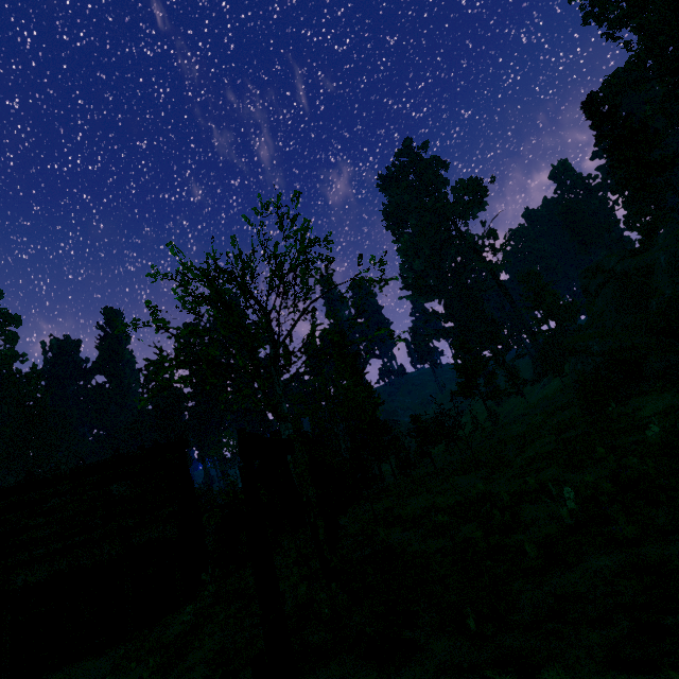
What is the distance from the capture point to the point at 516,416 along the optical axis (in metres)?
37.7

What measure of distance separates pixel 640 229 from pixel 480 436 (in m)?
34.9

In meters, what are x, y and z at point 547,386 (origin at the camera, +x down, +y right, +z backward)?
(6.68, 29.48, -48.00)

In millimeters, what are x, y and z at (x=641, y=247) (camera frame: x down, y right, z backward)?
(-8810, 28978, -32594)

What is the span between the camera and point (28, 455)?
185ft

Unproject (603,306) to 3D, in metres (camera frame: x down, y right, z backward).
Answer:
(-3.05, 24.09, -31.02)

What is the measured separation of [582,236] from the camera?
71.4 metres

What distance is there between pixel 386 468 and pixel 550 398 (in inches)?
1465

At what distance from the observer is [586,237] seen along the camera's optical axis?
71125 mm

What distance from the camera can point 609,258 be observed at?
34.9 m

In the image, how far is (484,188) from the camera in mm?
65375

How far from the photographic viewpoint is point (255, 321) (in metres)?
20.6

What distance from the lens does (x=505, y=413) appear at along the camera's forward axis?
2302 inches

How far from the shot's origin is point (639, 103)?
76.7m
